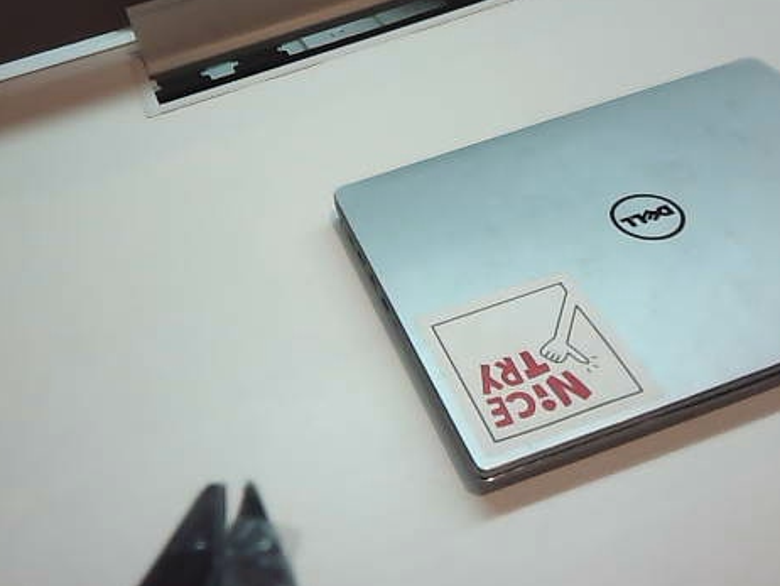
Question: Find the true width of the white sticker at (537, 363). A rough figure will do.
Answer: about 81 millimetres

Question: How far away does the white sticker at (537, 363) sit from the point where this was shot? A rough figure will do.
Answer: about 388 millimetres

